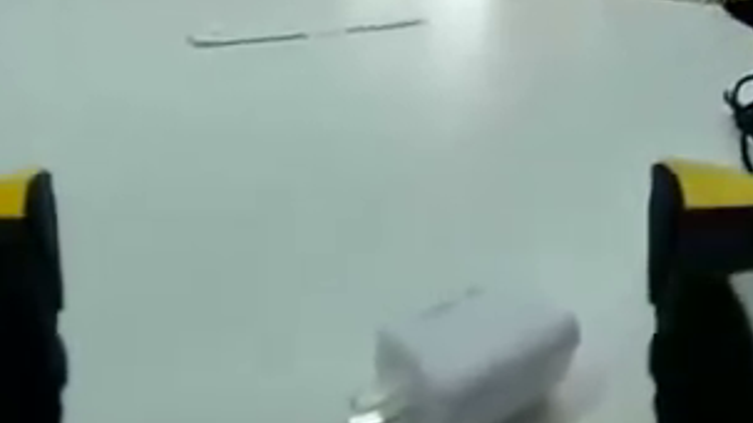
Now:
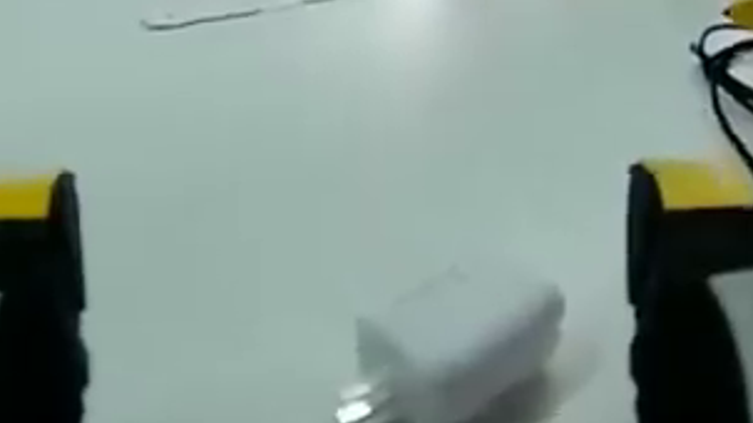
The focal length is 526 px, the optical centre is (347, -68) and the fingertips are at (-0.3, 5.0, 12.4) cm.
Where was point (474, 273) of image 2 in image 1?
[492, 294]
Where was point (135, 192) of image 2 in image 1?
[157, 202]
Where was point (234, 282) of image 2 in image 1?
[256, 295]
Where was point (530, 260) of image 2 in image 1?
[548, 285]
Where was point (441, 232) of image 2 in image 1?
[465, 260]
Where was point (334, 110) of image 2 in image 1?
[371, 139]
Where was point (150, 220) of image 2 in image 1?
[174, 231]
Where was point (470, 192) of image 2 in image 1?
[498, 225]
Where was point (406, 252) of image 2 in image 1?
[430, 276]
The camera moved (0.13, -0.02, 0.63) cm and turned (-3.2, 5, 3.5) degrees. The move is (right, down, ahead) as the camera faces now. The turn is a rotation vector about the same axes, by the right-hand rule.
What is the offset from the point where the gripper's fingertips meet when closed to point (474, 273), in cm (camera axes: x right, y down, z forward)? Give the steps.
Match in image 1: (492, 294)
Lens distortion: too large to triangulate
Depth ≈ 11.8 cm
Right of the camera ≈ 3.4 cm
Down from the camera ≈ 9.3 cm
From the fingertips = (right, down, depth) − fingertips = (3.4, 9.3, 11.8) − (-0.3, 5.0, 12.4) = (3.7, 4.3, -0.6) cm
Is that point where the fingertips would close? no
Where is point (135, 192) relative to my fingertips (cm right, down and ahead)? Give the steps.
Match in image 1: (157, 202)
Lens distortion: too large to triangulate
Depth ≈ 21.8 cm
Right of the camera ≈ -10.3 cm
Down from the camera ≈ 12.7 cm
From the fingertips = (right, down, depth) − fingertips = (-10.3, 12.7, 21.8) − (-0.3, 5.0, 12.4) = (-10.0, 7.7, 9.4) cm
Is that point where the fingertips would close? no
